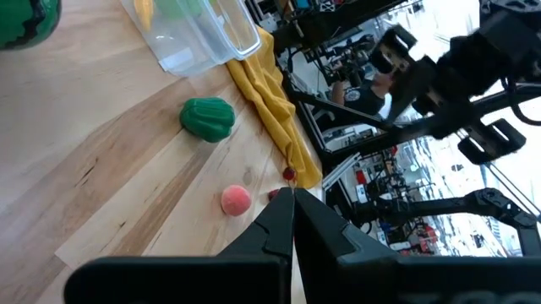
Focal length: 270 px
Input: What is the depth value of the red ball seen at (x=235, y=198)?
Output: 302mm.
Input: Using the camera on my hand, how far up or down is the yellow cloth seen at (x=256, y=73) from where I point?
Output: Up 25mm.
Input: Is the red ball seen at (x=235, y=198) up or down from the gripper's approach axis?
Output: Down.
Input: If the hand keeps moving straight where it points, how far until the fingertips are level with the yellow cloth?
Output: 433mm.
